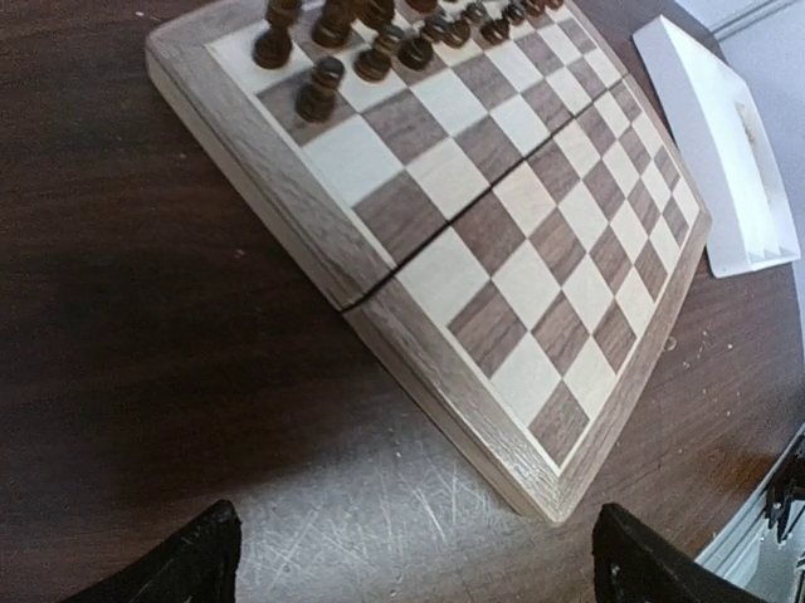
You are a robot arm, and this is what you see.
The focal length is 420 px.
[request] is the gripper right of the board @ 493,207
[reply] nope
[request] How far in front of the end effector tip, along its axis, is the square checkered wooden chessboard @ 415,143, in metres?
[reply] I'd say 0.119 metres.
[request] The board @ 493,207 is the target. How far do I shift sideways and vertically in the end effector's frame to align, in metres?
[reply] Move 0.033 metres to the right and 0.055 metres up.
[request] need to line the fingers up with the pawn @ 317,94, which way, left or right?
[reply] Left, I think.
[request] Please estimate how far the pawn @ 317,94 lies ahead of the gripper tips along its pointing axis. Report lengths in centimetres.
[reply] Roughly 9.4 centimetres.
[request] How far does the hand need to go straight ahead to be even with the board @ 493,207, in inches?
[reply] 4.8 inches or so.
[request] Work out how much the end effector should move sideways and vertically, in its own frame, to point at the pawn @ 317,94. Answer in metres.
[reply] In gripper coordinates, pointing the fingers straight at the pawn @ 317,94 calls for a shift of 0.037 metres to the left and 0.103 metres up.
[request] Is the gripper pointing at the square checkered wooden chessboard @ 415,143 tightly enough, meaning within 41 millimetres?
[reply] nope
